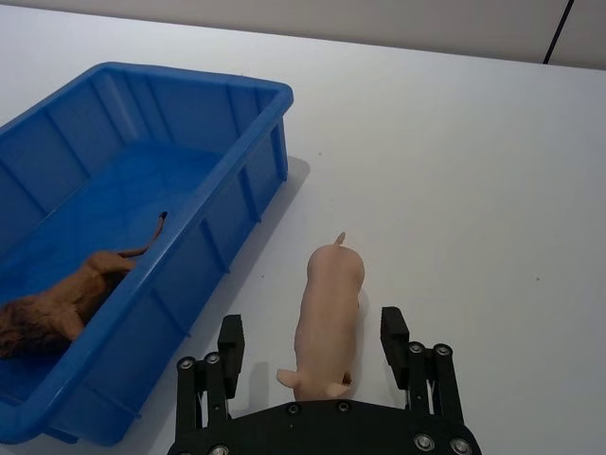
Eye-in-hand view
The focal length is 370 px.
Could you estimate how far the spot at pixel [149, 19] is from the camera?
Approximately 56.9 cm.
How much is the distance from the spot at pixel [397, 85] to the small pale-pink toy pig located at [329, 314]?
Approximately 30.3 cm.
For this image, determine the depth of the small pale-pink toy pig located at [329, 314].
Approximately 16.9 cm.
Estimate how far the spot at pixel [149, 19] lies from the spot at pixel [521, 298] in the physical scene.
Approximately 62.2 cm.
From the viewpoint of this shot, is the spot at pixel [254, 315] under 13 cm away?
No.
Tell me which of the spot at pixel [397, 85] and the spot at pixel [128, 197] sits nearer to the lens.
The spot at pixel [128, 197].
